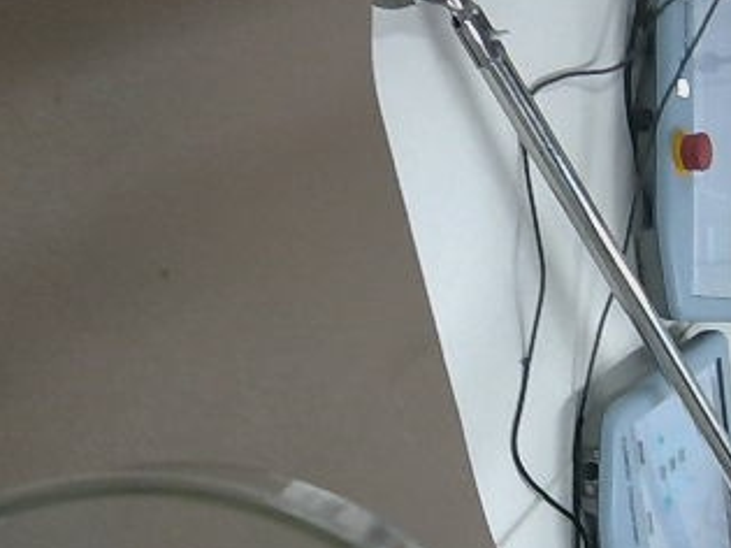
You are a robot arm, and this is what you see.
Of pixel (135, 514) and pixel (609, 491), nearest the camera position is pixel (135, 514).
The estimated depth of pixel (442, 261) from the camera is 60.5 centimetres.
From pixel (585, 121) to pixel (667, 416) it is 21.9 centimetres.
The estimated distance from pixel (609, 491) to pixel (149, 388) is 44.7 centimetres.
